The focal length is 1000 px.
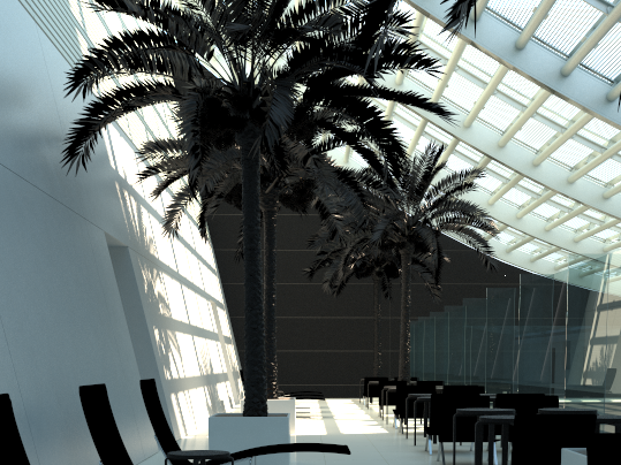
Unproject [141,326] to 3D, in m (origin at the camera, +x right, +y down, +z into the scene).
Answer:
(-2.80, 1.53, 16.87)

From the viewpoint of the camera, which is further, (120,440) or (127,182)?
(127,182)

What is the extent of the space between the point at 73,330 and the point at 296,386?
26.5 metres

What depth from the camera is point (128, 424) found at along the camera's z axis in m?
13.0

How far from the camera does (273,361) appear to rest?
18746 millimetres

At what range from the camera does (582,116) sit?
830 inches

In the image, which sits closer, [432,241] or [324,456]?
[324,456]

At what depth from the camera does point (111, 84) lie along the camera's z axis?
2036 centimetres

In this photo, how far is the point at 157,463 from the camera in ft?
42.6

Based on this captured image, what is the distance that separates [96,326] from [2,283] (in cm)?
363

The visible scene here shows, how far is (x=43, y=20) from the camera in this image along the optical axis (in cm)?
1480

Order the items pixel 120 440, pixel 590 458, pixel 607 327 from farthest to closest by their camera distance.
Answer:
pixel 607 327 > pixel 120 440 > pixel 590 458

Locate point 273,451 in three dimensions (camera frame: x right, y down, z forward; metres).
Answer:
(-0.37, 2.10, 9.66)

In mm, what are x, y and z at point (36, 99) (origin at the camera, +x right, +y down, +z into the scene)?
(-3242, -1503, 12823)

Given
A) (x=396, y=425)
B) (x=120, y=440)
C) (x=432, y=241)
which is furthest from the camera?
(x=432, y=241)

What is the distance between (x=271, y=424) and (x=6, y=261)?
4.23 meters

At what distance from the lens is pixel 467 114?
25.7 meters

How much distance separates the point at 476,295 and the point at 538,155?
13540 mm

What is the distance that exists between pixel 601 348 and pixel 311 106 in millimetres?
4688

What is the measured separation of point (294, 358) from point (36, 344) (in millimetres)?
28177

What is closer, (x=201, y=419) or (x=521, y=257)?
(x=201, y=419)

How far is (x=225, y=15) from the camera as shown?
41.3 feet

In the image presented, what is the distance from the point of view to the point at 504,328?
1812 cm
